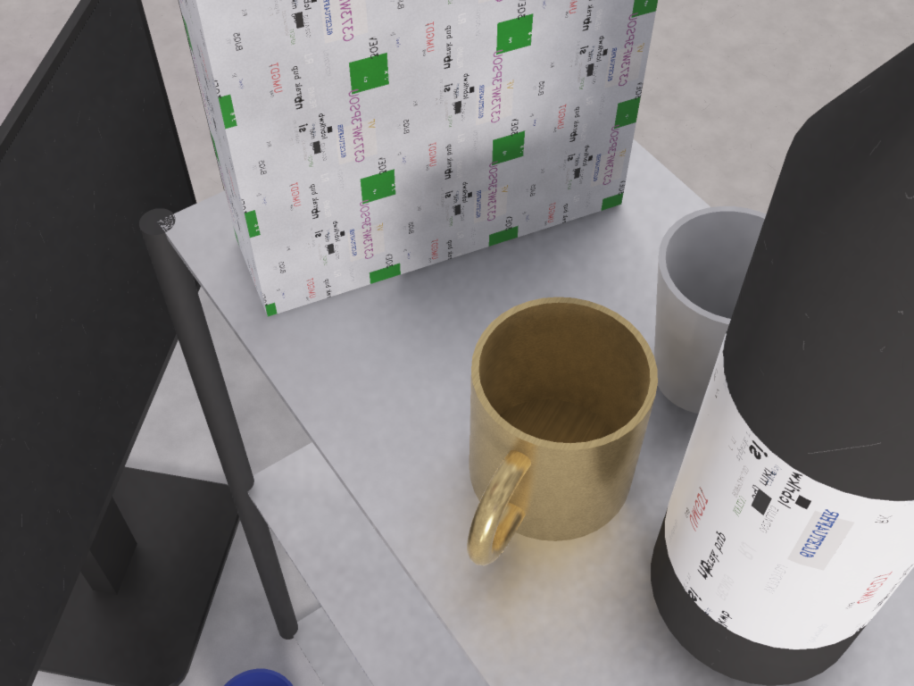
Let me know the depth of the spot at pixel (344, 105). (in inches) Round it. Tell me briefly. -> About 18 inches from the camera.
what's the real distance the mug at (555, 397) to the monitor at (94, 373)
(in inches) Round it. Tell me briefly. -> approx 21 inches
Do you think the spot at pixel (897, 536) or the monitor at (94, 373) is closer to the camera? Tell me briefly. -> Going with the spot at pixel (897, 536).
